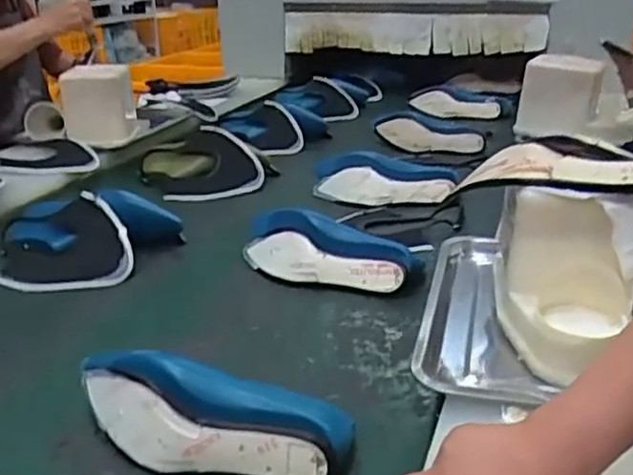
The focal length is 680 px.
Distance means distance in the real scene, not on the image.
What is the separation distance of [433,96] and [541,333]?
159.5 centimetres

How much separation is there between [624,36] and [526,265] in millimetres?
1962

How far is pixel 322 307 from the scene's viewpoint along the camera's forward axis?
0.955m

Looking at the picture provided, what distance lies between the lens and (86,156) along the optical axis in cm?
151.9

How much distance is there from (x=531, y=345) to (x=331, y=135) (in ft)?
4.225

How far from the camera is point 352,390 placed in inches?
30.03

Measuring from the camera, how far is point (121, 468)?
2.122 ft

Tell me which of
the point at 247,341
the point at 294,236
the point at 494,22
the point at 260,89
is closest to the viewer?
the point at 247,341

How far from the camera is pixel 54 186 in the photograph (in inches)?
57.15

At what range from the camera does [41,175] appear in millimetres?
1455

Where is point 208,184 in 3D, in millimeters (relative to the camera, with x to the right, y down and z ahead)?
(-225, -110, 1429)

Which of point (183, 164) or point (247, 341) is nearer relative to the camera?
point (247, 341)

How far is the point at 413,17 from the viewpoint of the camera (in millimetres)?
2225

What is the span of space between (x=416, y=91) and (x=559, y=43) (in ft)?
1.587

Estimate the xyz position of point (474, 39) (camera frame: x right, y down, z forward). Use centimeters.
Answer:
(50.9, -64.0, 221.7)

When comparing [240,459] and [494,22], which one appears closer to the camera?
[240,459]

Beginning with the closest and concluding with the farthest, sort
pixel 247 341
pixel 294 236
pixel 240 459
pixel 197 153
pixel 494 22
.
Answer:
pixel 240 459, pixel 247 341, pixel 294 236, pixel 197 153, pixel 494 22

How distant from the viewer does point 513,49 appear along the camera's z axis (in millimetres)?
2232

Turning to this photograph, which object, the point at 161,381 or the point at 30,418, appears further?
the point at 30,418

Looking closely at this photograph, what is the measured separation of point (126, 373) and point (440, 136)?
1240 millimetres

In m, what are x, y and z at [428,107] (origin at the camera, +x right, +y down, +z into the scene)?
(0.347, -0.405, 2.130)

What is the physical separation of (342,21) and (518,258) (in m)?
1.719

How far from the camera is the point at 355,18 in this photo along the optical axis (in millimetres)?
2268
